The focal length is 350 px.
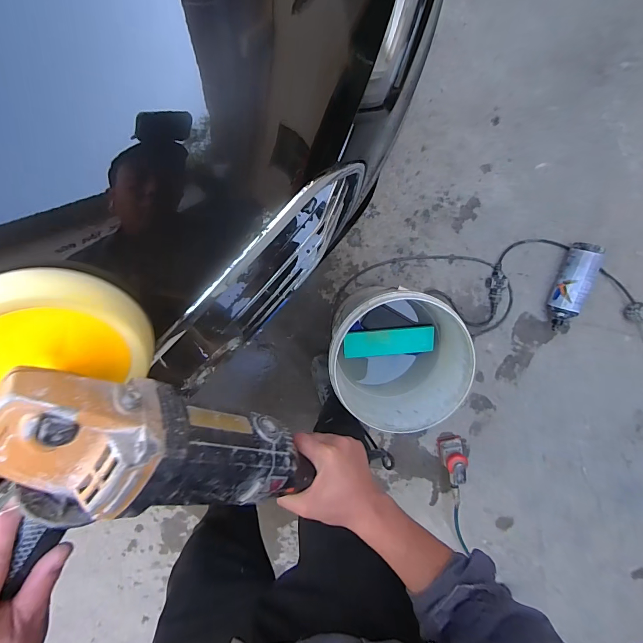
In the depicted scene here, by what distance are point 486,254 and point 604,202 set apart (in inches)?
16.55

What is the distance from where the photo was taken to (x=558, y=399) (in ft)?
4.153

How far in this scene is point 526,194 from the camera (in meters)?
1.095

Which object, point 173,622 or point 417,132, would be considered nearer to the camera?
point 173,622

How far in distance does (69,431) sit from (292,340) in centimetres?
93.1

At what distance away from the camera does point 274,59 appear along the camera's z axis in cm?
50.3

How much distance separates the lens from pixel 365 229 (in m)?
1.103

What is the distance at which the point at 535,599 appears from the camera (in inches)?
55.39

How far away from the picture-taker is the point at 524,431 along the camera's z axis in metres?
1.298

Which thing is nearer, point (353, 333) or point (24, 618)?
point (24, 618)

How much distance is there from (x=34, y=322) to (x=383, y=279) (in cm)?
96.3

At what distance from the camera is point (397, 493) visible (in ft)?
4.270

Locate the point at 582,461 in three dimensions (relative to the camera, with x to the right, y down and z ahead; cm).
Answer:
(99.3, 53.3, 134.6)

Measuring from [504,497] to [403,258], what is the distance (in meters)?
1.031

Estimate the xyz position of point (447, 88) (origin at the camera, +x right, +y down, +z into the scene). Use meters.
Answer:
(0.364, -0.674, 1.020)

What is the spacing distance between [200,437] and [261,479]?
0.082 metres

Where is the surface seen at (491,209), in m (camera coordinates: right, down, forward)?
(0.532, -0.350, 1.103)

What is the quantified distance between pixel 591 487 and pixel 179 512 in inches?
62.44

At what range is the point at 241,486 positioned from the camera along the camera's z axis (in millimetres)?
325

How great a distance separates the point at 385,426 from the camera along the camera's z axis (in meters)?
0.811

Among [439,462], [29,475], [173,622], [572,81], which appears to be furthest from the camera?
[439,462]

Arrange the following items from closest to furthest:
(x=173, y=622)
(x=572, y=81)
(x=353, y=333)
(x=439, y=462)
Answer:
1. (x=173, y=622)
2. (x=353, y=333)
3. (x=572, y=81)
4. (x=439, y=462)
